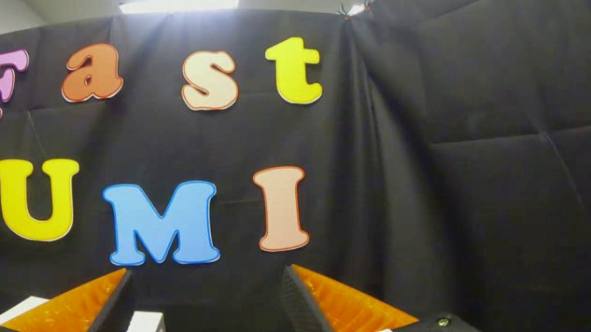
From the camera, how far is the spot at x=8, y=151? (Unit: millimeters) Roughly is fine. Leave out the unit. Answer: 620
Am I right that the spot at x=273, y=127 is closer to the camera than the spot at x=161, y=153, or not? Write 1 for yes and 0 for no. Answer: 0
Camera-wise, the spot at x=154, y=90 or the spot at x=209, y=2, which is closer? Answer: spot at x=154, y=90
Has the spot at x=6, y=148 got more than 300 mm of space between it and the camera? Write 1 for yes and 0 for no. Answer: 1
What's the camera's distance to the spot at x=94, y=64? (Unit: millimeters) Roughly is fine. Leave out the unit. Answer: 763
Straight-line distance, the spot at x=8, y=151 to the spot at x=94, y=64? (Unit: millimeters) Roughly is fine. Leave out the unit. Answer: 453
